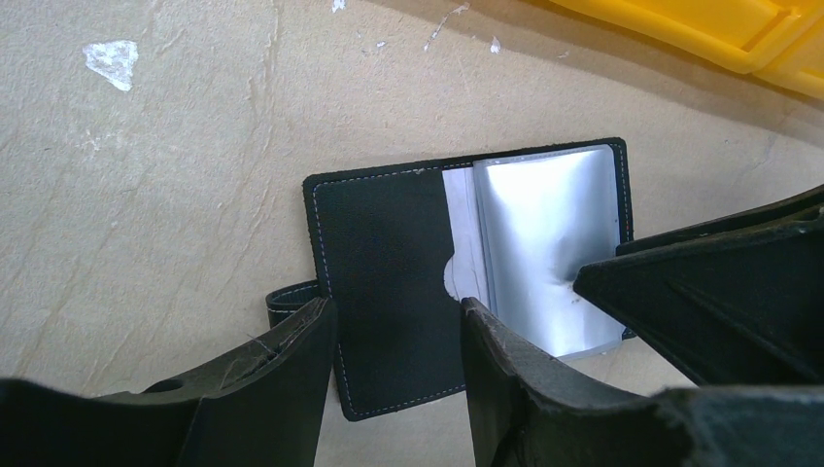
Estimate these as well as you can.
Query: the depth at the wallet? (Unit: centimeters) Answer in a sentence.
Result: The camera is 17.2 centimeters from the wallet.
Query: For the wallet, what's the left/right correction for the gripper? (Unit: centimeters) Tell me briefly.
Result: Probably 0.5 centimeters left.
